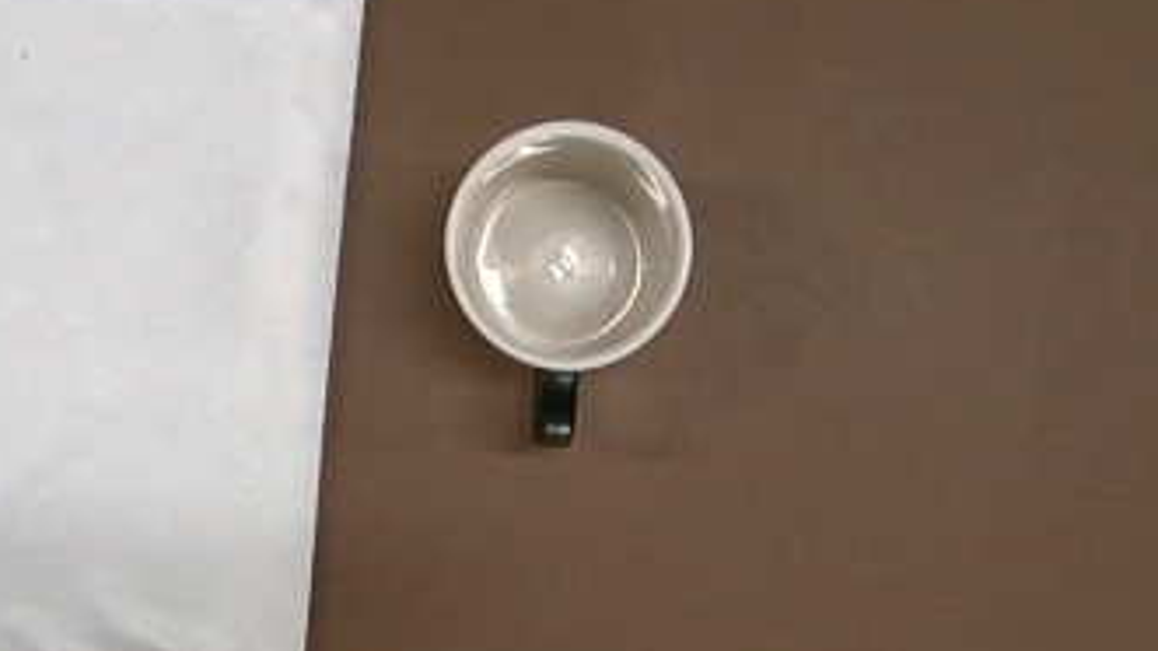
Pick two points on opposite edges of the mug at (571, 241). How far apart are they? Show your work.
Actual span: about 11.1 cm
Edges: (492, 340), (645, 150)
Span in the image = sqrt((645 - 492)^2 + (340 - 150)^2) = 244 px
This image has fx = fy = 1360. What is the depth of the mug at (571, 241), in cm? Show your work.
Distance from the camera = focal length * actual span / span in the image = 1360 * 11.1 / 244 = 61.9 cm
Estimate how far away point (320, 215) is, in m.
0.626
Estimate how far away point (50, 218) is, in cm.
62.1
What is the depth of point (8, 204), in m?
0.621
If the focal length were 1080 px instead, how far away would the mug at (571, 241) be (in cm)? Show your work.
Distance from the camera = focal length * actual span / span in the image = 1080 * 11.1 / 244 = 49.1 cm
